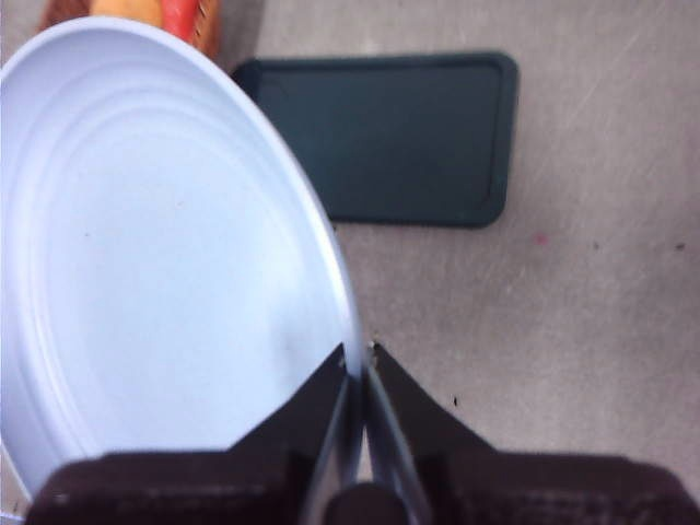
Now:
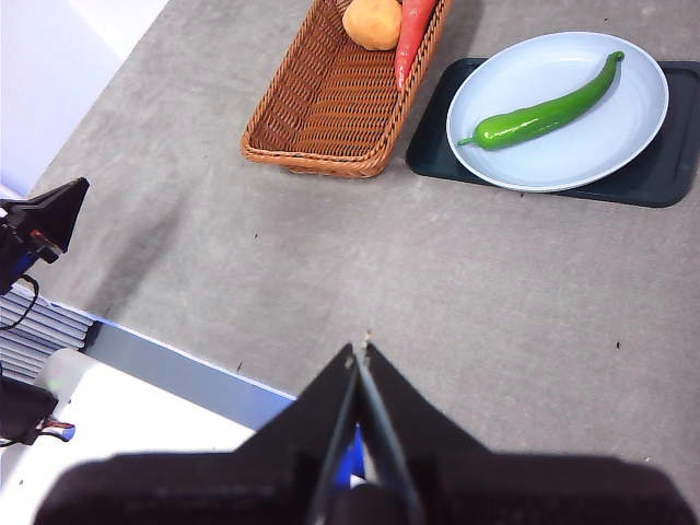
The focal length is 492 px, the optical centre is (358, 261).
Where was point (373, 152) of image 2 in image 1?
hidden
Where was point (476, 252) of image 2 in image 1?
hidden
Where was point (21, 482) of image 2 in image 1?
out of view
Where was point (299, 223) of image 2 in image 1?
hidden
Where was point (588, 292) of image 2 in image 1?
[417, 341]
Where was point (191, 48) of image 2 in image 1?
out of view
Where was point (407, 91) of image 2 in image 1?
hidden
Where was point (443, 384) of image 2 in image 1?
hidden
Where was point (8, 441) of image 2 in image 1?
out of view
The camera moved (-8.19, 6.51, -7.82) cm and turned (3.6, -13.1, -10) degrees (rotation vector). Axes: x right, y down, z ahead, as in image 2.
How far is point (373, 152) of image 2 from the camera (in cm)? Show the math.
Same point in image 1: hidden, so can't triangulate
Depth ≈ 47.7 cm
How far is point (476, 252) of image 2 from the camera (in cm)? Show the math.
Same point in image 1: hidden, so can't triangulate
Depth ≈ 45.8 cm
